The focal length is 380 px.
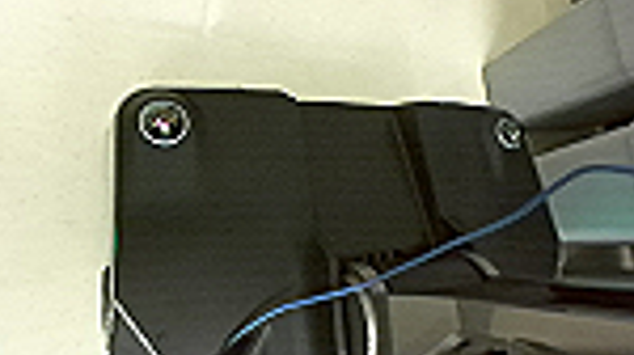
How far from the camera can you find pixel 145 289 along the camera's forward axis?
0.399 meters

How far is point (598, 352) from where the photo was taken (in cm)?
20.5

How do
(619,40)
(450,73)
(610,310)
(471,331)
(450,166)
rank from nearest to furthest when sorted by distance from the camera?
1. (610,310)
2. (471,331)
3. (450,166)
4. (619,40)
5. (450,73)

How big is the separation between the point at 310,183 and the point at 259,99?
0.130 meters

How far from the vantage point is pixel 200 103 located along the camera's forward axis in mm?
474

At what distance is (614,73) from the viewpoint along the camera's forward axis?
789 mm

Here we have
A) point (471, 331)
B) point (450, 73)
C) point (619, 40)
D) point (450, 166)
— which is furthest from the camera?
point (450, 73)

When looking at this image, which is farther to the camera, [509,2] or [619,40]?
[509,2]

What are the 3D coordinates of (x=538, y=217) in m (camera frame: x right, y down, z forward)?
(0.365, 0.066, 0.626)

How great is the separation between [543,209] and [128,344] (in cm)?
63.0

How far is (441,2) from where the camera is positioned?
107.7 centimetres

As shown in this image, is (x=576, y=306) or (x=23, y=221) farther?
(x=23, y=221)

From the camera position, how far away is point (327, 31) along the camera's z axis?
3.041 feet

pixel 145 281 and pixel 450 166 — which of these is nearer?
pixel 145 281

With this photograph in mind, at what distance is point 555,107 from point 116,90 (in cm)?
95.9

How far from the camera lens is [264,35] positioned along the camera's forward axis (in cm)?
86.3

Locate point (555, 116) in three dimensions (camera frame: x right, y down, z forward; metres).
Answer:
(0.585, -0.150, 0.936)

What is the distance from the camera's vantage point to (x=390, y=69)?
3.180 ft

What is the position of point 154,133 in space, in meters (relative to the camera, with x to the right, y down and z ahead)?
(-0.185, -0.050, 0.439)

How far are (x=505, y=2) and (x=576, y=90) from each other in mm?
484

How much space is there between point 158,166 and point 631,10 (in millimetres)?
915

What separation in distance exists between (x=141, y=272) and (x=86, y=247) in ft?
1.047

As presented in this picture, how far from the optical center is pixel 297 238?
450 millimetres
